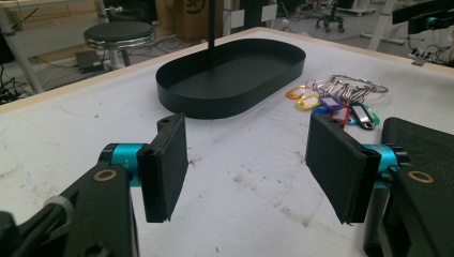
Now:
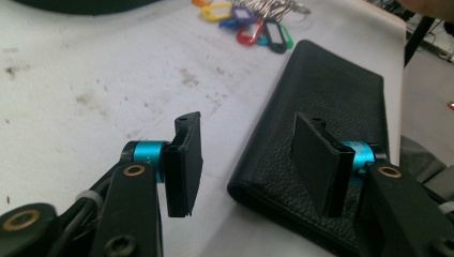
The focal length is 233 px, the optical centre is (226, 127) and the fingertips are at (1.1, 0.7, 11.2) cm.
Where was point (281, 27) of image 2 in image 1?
[365, 107]
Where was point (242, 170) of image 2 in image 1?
[373, 233]
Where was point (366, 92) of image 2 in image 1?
out of view
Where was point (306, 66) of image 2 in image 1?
[401, 141]
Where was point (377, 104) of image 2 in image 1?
out of view
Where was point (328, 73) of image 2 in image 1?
[424, 145]
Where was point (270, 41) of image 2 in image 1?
[359, 120]
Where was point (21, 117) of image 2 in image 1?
[207, 193]
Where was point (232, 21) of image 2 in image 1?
[323, 108]
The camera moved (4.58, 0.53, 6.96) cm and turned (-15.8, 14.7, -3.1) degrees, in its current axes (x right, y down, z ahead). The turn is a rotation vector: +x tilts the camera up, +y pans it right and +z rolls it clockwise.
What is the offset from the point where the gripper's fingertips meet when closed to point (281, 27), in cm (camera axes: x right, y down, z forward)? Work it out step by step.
In image 1: (365, 107)
Lens distortion: small
With the camera's turn undone = (365, 107) rotated by (15.8, -14.7, 3.1) degrees = (301, 51)
Disparity in y = 51 - 27 = 24 px
Pixels from centre = 51 - 127 = -76 px
Depth = (focal length × move down - pixels from centre × move ahead) / disparity = (233 × 0.53 - (-76) × 6.96) / 24 = (123.49 - (-528.96)) / 24 = 652.45 / 24 = 27.2 cm
Right of the camera = (x - centre x) × depth / focal length = (281 - 226) × 27.2 / 233 = 6.4 cm
Down from the camera = (y - centre y) × depth / focal length = (27 - 127) × 27.2 / 233 = -11.7 cm
From the fingertips = (right, down, depth) - fingertips = (6.4, -11.7, 27.2) - (1.1, 0.7, 11.2) = (5.3, -12.4, 16.0) cm
Between the fingers? no
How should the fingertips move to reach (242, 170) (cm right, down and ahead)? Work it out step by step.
In image 1: (373, 233)
Lens distortion: small
With the camera's turn undone = (373, 233) rotated by (15.8, -14.7, 3.1) degrees = (289, 160)
Disparity in x = 289 - 242 = 47 px
Pixels from centre = 289 - 226 = 63 px
Depth = (focal length × move right - pixels from centre × move ahead) / disparity = (233 × 4.58 - 63 × 6.96) / 47 = (1067.14 - 438.48) / 47 = 628.66 / 47 = 13.4 cm
Right of the camera = (x - centre x) × depth / focal length = (242 - 226) × 13.4 / 233 = 0.9 cm
Down from the camera = (y - centre y) × depth / focal length = (170 - 127) × 13.4 / 233 = 2.5 cm
From the fingertips = (right, down, depth) - fingertips = (0.9, 2.5, 13.4) - (1.1, 0.7, 11.2) = (-0.2, 1.8, 2.2) cm
Between the fingers? no
